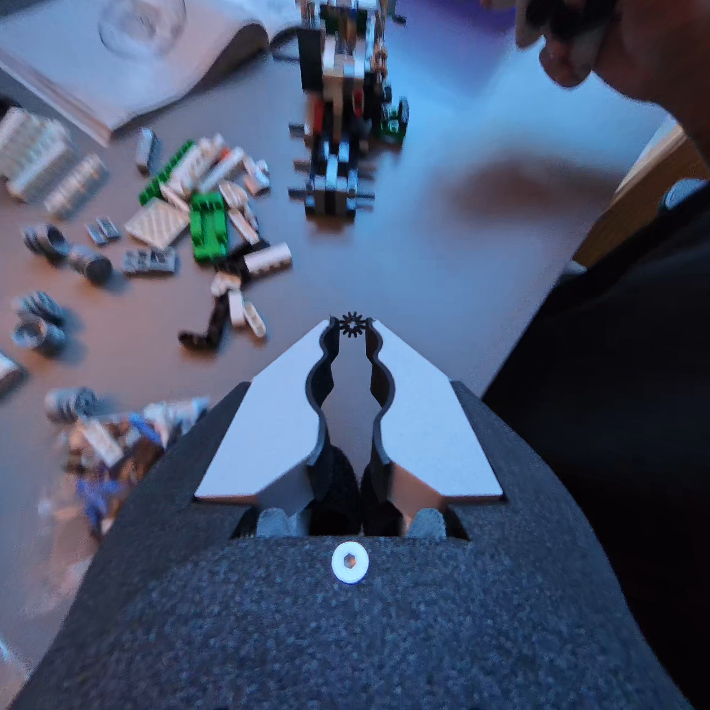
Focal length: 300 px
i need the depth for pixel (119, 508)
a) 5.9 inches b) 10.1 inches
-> a) 5.9 inches
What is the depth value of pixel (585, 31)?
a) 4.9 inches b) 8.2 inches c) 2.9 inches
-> b) 8.2 inches
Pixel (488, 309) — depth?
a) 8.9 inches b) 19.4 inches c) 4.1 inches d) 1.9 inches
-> a) 8.9 inches
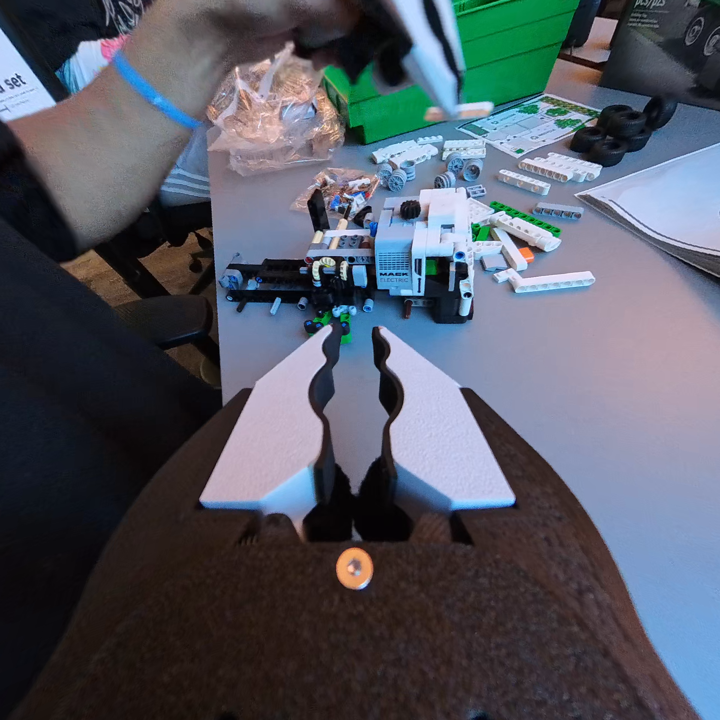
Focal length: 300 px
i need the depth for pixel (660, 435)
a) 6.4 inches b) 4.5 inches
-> a) 6.4 inches
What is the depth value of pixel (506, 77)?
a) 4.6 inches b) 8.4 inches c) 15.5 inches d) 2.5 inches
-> c) 15.5 inches
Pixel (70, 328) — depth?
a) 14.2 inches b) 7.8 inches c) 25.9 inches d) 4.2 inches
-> b) 7.8 inches
